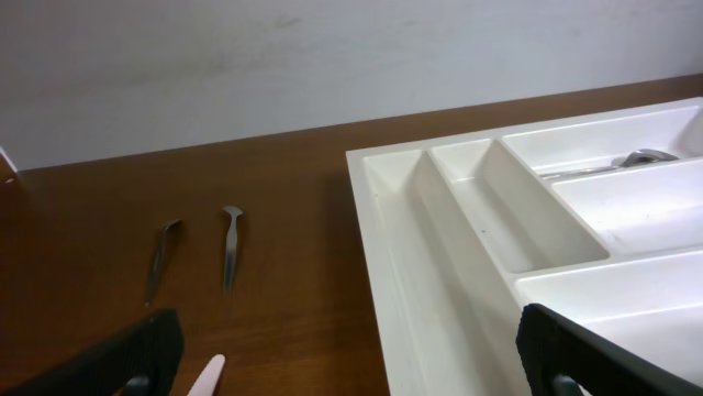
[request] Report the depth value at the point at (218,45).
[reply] About 51.8 centimeters
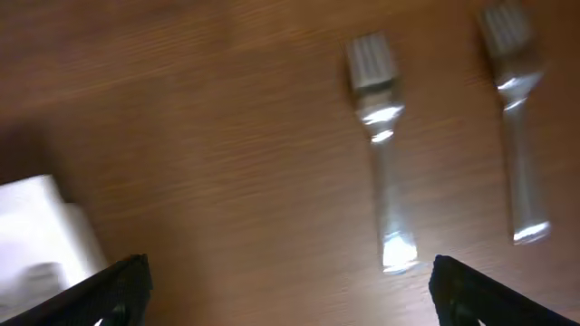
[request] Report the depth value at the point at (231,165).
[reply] About 22.5 centimeters
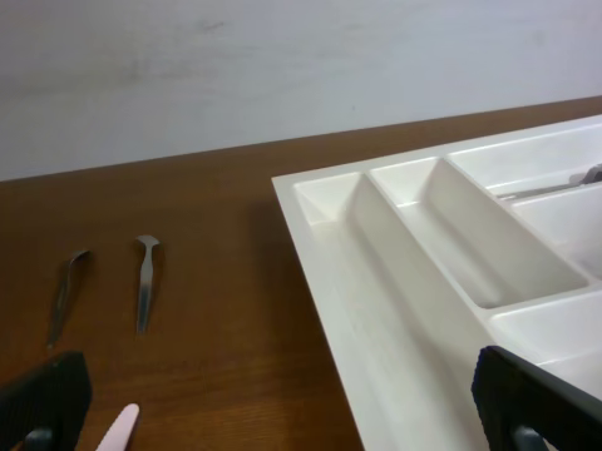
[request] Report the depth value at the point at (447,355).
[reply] About 28.1 centimeters
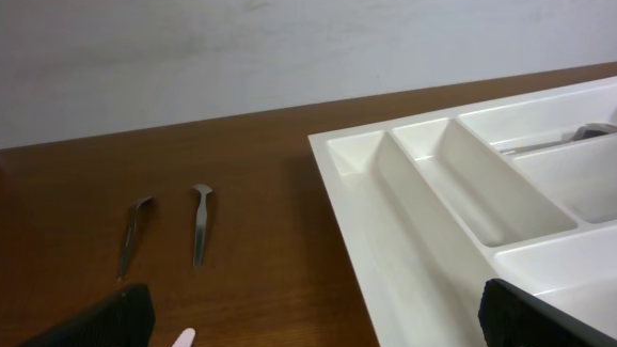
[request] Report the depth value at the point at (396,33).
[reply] About 55.6 centimeters
